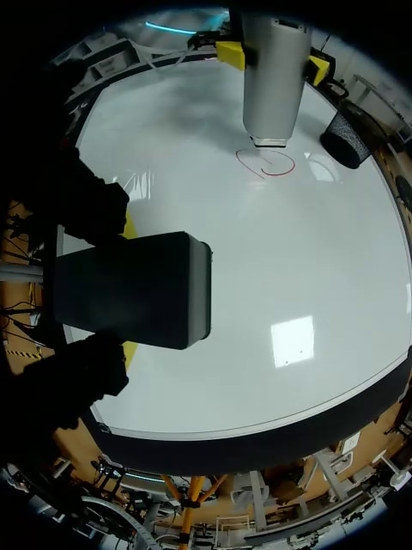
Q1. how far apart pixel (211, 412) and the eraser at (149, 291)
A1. 18.4 centimetres

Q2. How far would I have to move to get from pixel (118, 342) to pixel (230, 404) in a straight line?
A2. 16.2 centimetres

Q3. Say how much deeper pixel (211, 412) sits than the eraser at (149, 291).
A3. 10.2 centimetres

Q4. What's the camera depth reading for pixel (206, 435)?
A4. 17.9 centimetres

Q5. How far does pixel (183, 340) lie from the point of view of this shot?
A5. 7.3 centimetres

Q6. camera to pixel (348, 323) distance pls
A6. 17.1 centimetres

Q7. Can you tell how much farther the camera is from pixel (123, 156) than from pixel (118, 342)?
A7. 11.1 centimetres

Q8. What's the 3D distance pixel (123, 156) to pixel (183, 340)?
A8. 27.0 centimetres

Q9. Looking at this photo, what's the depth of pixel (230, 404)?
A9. 17.8 centimetres

